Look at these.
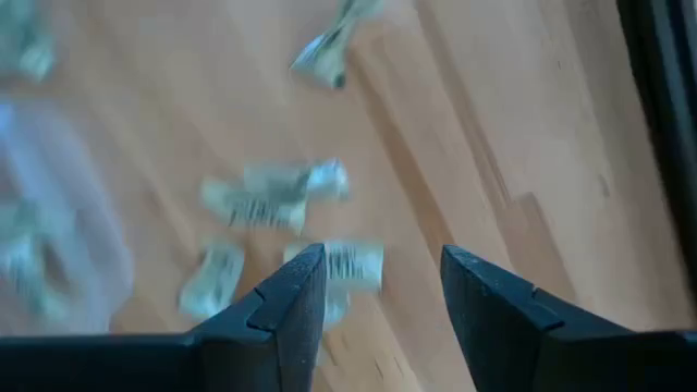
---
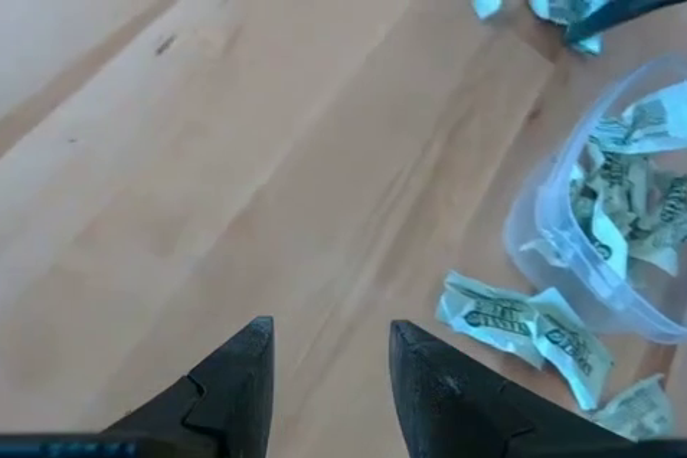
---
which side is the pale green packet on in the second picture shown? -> Right
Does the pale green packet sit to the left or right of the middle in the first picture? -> Left
